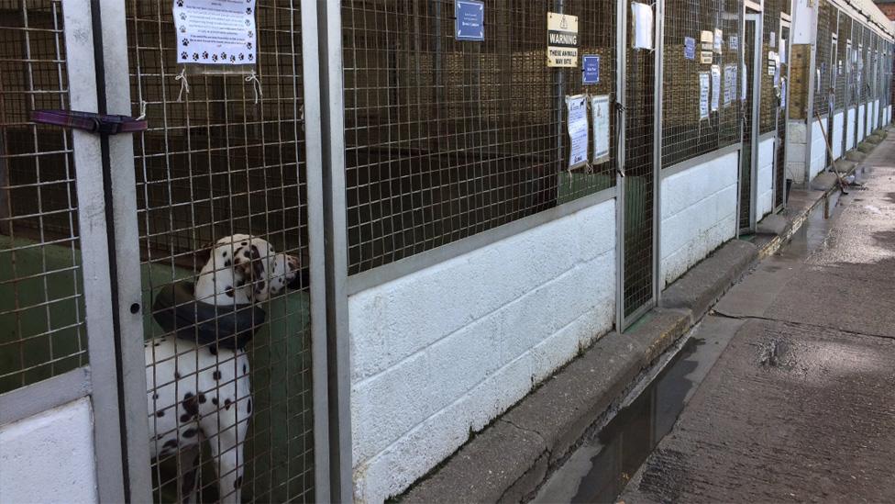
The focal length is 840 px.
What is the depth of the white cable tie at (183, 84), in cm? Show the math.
Endpoints: (181, 68), (183, 99)
True span ~ 9.5 cm
Span in the image = sqrt((183 - 181)**2 + (99 - 68)**2) = 31 px
Depth = focal length * true span / span in the image = 840 * 9.5 / 31 = 257.4 cm
